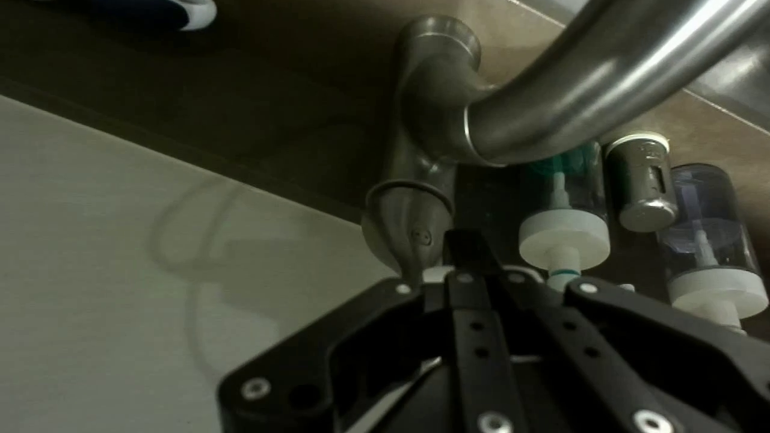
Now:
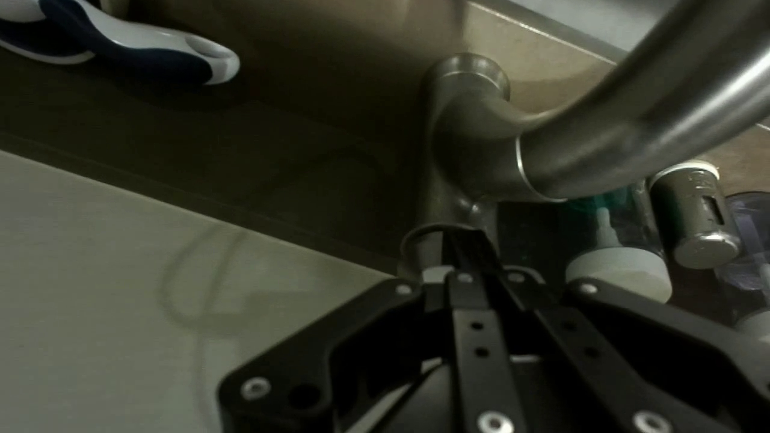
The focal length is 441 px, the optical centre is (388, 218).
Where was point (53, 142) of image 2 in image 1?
[27, 81]
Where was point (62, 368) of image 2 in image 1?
[46, 299]
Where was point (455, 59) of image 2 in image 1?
[430, 20]
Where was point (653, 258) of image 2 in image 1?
[597, 221]
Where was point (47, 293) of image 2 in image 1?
[29, 229]
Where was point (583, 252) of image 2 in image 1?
[537, 211]
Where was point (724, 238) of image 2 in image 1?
[664, 205]
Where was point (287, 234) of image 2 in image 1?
[261, 183]
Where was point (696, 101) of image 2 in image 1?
[597, 91]
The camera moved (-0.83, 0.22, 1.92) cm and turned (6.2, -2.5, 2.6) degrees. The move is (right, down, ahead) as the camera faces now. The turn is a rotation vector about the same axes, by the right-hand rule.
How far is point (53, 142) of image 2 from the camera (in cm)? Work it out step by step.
Same point in image 1: (27, 81)
Lens distortion: small
Corrected for the turn = (27, 81) rotated by (-6.2, 2.5, -2.6) degrees = (62, 150)
Shift in x = 62 − 53 = 9 px, too small to triangulate
Depth by eye ≈ 28.8 cm
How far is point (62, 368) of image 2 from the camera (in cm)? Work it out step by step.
Same point in image 1: (46, 299)
Lens distortion: small
Corrected for the turn = (46, 299) rotated by (-6.2, 2.5, -2.6) degrees = (72, 361)
Shift in x = 72 − 62 = 10 px
Pixels from centre = 72 − 388 = -316 px
Depth = (focal length × move right − pixels from centre × move ahead) ÷ shift = (441 × (-0.83) − (-316) × 1.92) ÷ 10 = (-366.03 − (-606.72)) ÷ 10 = 240.69 ÷ 10 = 24.1 cm
